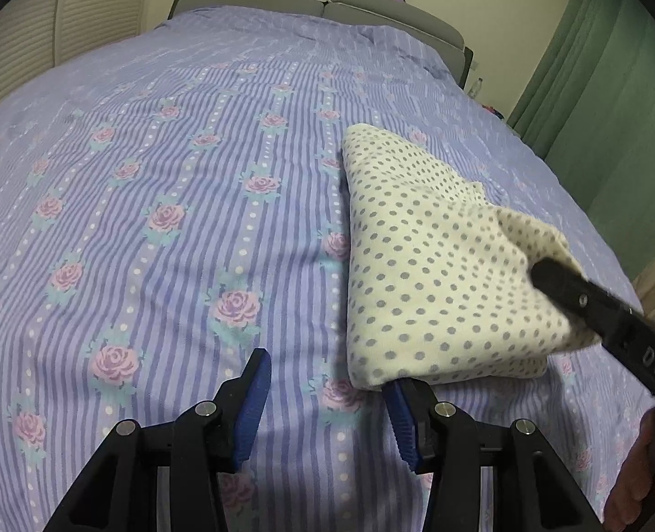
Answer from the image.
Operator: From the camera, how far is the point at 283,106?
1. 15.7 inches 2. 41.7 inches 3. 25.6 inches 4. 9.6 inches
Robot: 4
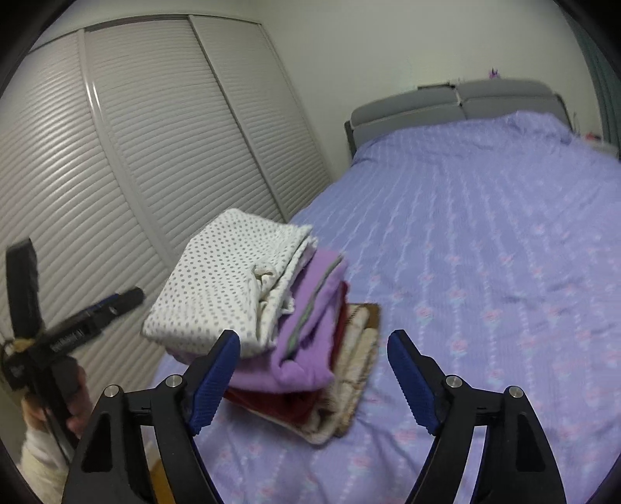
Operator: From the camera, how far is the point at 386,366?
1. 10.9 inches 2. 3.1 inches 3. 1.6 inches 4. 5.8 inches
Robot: 1
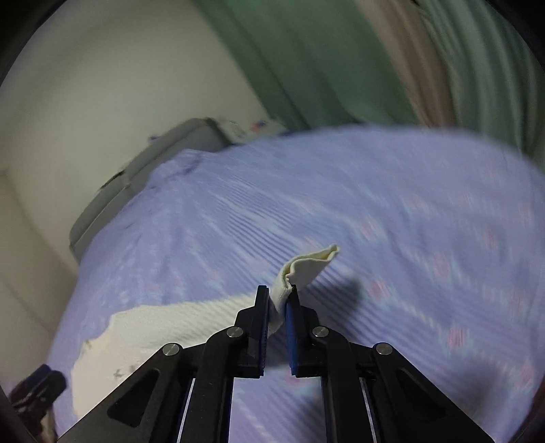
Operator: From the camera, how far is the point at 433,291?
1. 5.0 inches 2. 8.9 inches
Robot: 1
